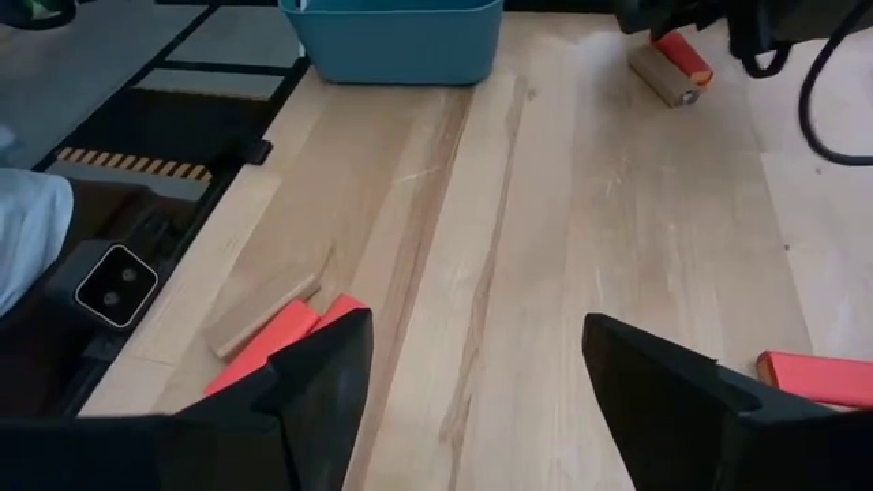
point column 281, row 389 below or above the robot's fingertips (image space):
below
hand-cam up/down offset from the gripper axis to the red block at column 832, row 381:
down by 9 cm
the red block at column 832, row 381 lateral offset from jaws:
right by 19 cm
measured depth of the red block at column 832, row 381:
23 cm
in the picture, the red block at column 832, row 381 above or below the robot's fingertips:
below
